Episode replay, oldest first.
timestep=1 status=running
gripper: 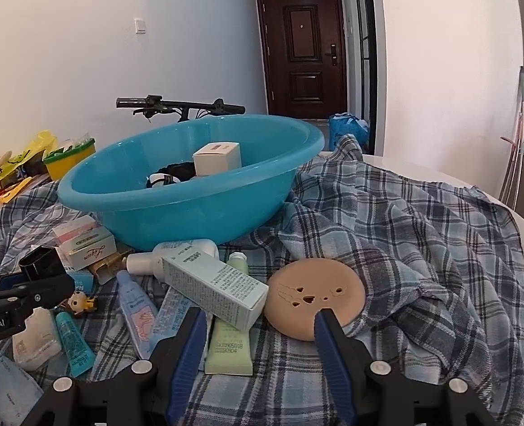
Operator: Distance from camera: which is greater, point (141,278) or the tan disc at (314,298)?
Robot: Point (141,278)
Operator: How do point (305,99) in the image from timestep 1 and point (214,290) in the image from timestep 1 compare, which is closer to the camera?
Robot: Point (214,290) in the image from timestep 1
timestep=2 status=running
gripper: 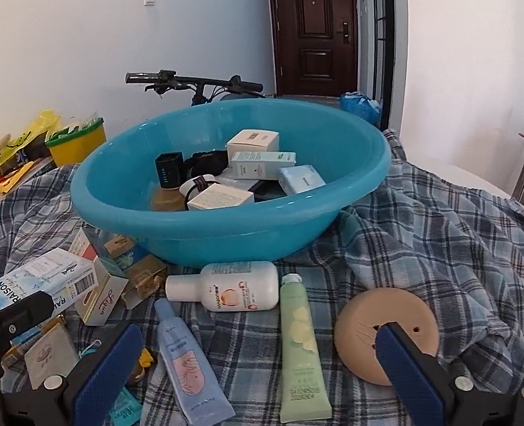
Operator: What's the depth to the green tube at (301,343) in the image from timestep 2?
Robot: 175 mm
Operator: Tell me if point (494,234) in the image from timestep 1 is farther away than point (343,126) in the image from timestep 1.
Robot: Nope
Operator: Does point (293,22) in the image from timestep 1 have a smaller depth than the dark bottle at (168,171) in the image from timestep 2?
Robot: Nope
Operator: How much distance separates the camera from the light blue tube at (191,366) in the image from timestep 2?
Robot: 166 mm
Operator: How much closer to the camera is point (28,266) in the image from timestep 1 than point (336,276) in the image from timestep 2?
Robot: 93 mm
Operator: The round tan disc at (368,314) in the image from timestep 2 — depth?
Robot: 183 mm
